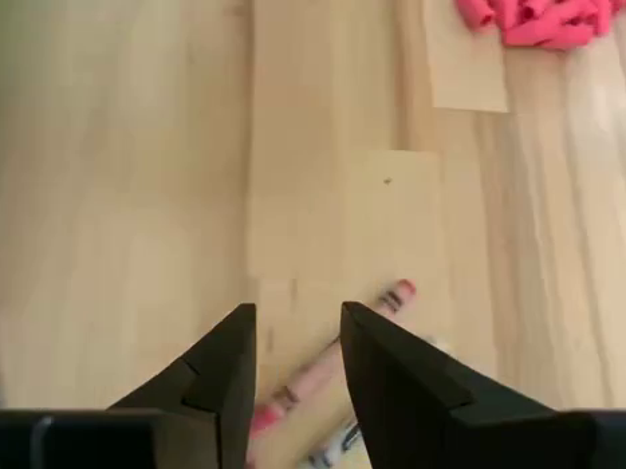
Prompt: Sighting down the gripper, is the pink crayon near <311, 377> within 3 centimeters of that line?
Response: No.

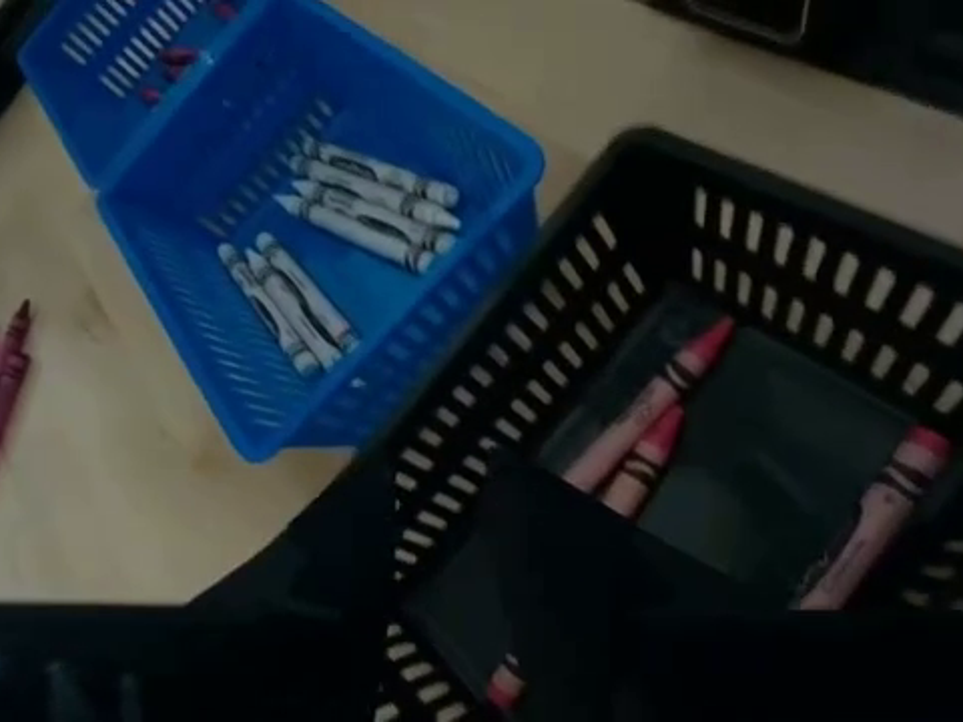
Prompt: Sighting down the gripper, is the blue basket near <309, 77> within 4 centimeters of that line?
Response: No.

